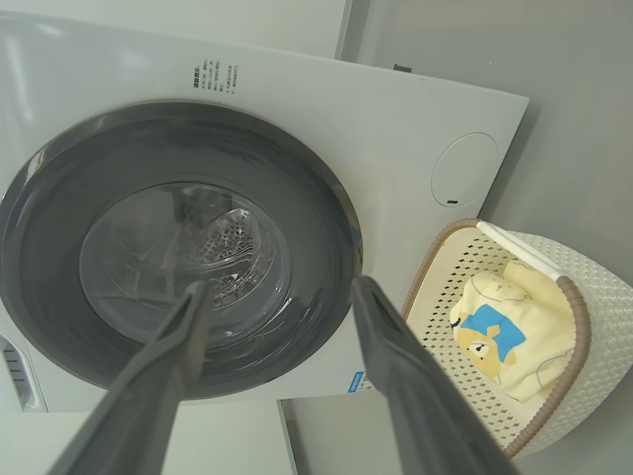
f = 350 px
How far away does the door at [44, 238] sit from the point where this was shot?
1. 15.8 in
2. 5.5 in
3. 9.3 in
1. 15.8 in

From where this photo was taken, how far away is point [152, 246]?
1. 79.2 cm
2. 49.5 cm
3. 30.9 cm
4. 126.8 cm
2. 49.5 cm

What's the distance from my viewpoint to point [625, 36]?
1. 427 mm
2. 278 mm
1. 427 mm

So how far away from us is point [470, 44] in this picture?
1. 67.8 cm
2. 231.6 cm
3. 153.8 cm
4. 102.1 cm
1. 67.8 cm

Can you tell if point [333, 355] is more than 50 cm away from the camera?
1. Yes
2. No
1. Yes

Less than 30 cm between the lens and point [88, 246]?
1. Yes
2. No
2. No

